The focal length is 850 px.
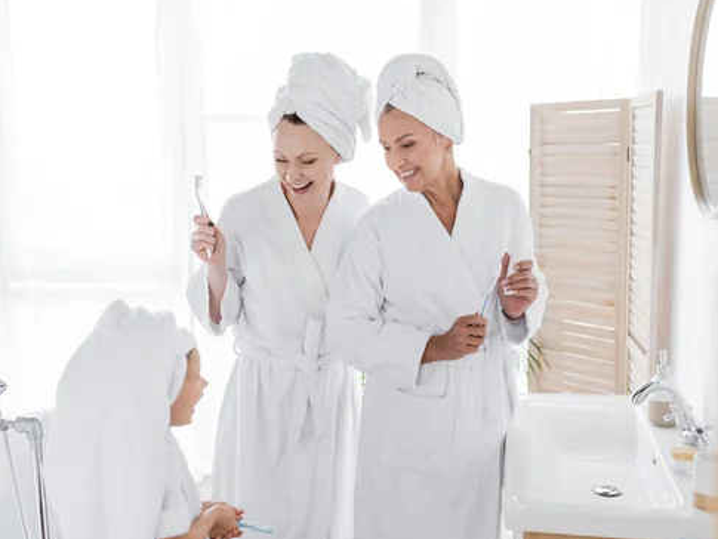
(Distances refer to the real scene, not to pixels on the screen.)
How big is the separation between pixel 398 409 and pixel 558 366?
3.53 ft

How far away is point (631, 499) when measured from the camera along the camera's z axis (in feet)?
5.89

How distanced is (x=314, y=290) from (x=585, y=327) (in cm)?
105

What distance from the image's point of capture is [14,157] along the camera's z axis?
3464 mm

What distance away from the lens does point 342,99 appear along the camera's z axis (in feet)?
6.71

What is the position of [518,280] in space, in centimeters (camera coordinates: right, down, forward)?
(34, 2, 182)

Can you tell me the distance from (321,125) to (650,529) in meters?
1.13

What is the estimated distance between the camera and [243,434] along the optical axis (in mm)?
2128

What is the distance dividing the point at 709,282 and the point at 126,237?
7.71 feet

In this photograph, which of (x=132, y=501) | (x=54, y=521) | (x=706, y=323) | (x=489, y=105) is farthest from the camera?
(x=489, y=105)

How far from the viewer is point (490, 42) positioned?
305cm

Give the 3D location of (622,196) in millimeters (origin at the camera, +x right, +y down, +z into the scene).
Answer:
(794, -221, 2578)

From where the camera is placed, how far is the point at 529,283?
182 centimetres

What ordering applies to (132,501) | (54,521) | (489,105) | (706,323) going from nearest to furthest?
(132,501)
(706,323)
(54,521)
(489,105)

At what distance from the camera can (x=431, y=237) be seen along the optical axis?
6.27ft

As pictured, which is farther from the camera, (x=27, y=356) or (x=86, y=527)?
(x=27, y=356)

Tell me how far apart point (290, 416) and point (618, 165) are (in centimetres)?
126

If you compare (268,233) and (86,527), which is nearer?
(86,527)

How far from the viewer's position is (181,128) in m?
3.28

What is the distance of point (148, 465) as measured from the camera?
1451 millimetres

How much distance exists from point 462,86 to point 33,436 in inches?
77.9

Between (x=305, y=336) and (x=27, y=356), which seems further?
(x=27, y=356)

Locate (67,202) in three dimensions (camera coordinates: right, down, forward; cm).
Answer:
(-119, -28, 346)
